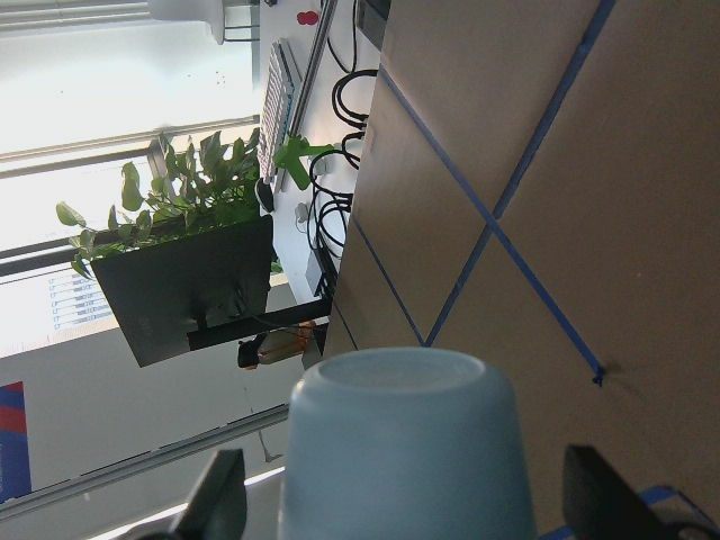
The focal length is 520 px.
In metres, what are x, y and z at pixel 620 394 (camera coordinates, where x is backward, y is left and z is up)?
(-0.378, -0.187, -0.090)

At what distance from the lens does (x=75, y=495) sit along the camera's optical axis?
3.769 feet

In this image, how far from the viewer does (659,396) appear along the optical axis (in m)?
0.346

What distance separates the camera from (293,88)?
1040mm

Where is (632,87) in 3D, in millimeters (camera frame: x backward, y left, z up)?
(-307, -159, 108)

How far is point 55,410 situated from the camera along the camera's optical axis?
7.587ft

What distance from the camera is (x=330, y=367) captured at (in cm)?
14.3

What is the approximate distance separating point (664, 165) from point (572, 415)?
0.223m

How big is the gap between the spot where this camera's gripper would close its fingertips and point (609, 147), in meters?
0.263

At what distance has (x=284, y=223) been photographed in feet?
4.791

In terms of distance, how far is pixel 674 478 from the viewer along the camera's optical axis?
352mm

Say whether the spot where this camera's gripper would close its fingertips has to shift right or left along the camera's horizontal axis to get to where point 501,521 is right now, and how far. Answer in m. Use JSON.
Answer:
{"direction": "right", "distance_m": 0.020}

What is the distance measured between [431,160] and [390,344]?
32.0 centimetres

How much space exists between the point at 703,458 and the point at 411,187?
14.55 inches

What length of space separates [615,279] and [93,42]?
3581 mm

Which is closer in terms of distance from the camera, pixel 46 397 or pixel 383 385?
pixel 383 385

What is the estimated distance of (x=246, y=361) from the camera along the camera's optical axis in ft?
4.459

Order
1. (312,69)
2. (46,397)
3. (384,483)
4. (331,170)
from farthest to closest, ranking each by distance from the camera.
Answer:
(46,397) > (331,170) > (312,69) > (384,483)

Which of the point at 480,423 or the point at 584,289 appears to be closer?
the point at 480,423

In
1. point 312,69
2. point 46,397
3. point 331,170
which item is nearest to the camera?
point 312,69

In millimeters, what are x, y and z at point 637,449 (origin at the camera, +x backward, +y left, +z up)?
(-376, -198, -129)

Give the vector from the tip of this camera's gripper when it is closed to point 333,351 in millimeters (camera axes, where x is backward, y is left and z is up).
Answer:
(-890, 70, -106)

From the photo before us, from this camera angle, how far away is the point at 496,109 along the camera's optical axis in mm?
422

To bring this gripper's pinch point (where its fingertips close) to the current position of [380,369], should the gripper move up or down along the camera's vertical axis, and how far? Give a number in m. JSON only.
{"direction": "up", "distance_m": 0.031}

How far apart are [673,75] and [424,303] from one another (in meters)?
0.386

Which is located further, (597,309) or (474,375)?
(597,309)

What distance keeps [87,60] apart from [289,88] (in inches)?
110.61
